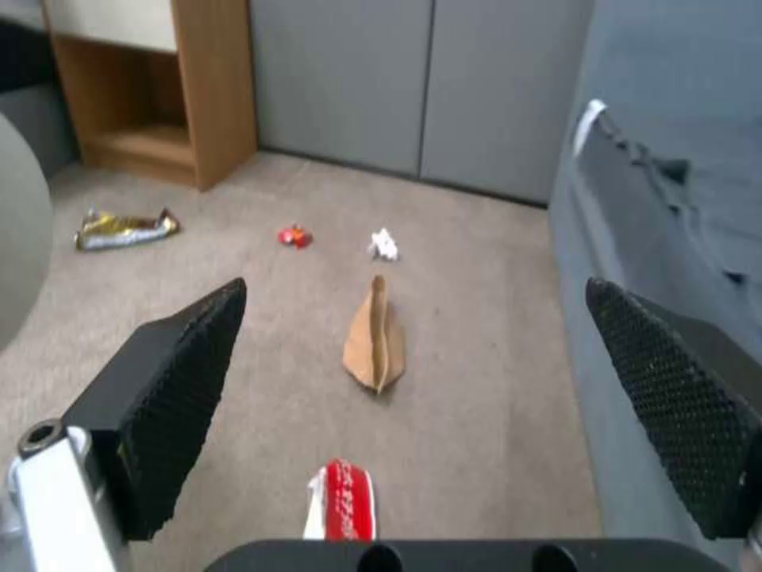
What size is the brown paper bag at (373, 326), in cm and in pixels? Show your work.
Physical size ≈ 18.5 cm
Edge pixels: (373, 279), (373, 388)
Size in pixels = 388 - 279 = 109 px
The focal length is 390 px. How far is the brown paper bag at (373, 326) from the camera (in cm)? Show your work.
Depth = focal length · physical size / size in pixels = 390 · 18.5 / 109 = 66.2 cm
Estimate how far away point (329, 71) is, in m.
1.159
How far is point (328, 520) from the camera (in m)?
0.423
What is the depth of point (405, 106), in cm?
114.5
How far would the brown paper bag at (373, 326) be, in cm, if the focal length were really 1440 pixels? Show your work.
Depth = focal length · physical size / size in pixels = 1440 · 18.5 / 109 = 244.4 cm
